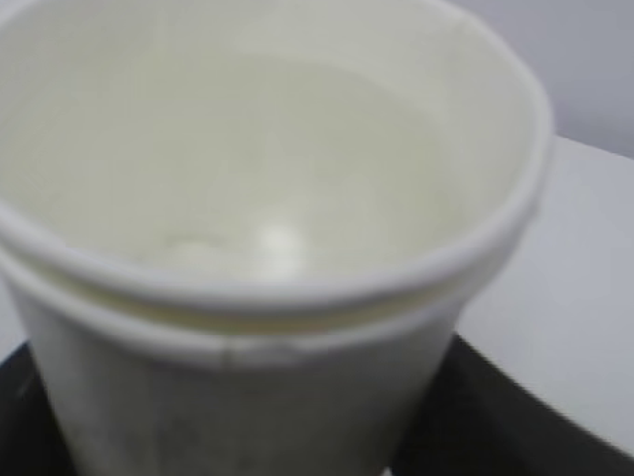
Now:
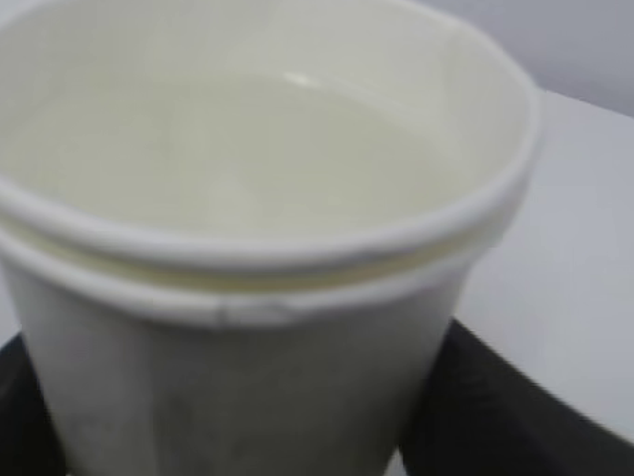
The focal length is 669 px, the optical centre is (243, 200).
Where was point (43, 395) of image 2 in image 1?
on the gripper
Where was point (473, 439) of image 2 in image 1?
on the gripper
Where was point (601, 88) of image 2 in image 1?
hidden
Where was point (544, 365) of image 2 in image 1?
hidden
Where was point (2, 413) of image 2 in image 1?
on the gripper
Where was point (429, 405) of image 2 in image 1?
on the gripper
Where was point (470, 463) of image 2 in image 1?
on the gripper
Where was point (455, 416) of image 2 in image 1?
on the gripper
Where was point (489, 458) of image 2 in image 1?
on the gripper
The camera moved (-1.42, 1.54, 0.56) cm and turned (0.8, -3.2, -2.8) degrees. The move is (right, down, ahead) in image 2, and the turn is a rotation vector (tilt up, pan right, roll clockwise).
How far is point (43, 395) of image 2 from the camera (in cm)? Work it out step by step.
Match in image 1: it moves with the camera, so can't triangulate
Depth ≈ 9.4 cm
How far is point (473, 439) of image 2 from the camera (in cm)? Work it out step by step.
Match in image 1: it moves with the camera, so can't triangulate
Depth ≈ 8.7 cm
